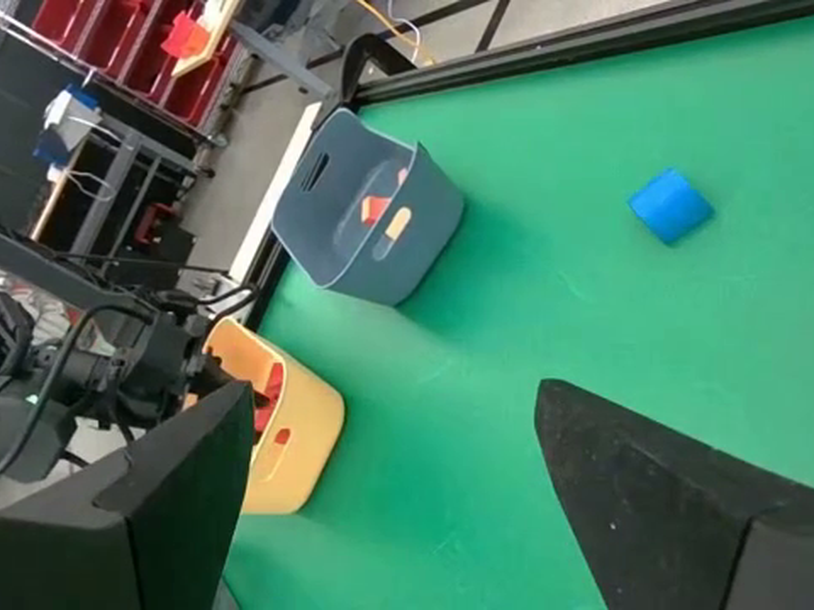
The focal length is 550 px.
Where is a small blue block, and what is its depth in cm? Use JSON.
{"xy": [670, 205], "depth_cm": 30.4}
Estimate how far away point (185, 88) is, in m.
3.71
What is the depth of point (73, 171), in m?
3.56
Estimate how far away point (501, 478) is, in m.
0.34
